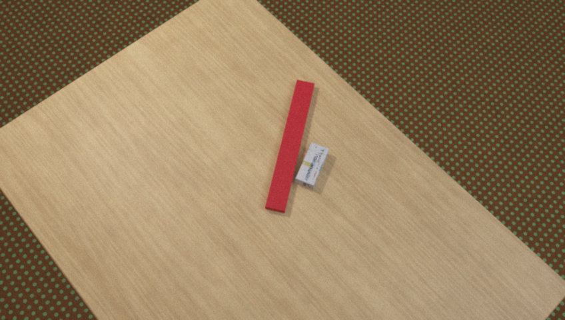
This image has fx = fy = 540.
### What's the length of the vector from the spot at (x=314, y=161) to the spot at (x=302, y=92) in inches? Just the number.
5.5

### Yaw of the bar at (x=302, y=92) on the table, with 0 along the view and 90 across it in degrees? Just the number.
8

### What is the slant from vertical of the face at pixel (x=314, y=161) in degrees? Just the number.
90

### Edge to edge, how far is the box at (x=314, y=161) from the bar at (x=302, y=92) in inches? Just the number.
0.2

